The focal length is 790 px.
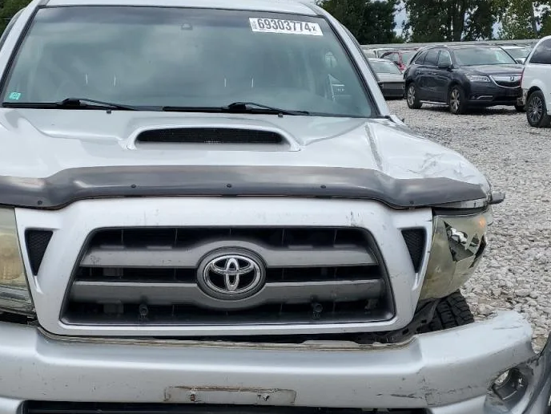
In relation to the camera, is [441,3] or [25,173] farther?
[441,3]

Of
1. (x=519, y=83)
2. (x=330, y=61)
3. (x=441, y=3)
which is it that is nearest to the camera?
(x=330, y=61)

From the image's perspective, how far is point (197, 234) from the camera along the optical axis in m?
2.09

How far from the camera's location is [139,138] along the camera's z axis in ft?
8.35

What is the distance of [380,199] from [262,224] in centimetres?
34

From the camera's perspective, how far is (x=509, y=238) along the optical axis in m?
7.08

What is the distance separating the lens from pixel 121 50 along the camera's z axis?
345cm

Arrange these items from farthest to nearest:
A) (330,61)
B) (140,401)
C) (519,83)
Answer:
(519,83)
(330,61)
(140,401)

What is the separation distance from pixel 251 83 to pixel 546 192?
21.9ft

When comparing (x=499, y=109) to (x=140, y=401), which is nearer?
(x=140, y=401)

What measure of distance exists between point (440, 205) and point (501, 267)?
403 cm

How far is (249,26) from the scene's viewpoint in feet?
12.3

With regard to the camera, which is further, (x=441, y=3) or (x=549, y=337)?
(x=441, y=3)

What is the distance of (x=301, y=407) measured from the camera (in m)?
2.12

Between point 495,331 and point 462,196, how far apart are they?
395mm

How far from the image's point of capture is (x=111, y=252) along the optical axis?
204cm

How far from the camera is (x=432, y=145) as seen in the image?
2.94 m

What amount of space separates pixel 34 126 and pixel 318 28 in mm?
1677

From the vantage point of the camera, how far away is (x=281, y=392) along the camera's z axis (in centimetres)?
205

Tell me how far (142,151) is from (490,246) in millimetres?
4878

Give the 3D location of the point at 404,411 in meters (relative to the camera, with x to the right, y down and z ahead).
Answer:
(0.35, 0.56, 2.19)

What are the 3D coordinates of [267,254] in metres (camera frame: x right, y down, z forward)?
(-0.02, 0.13, 2.10)

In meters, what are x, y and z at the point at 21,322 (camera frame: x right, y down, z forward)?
(-0.70, 0.32, 2.10)
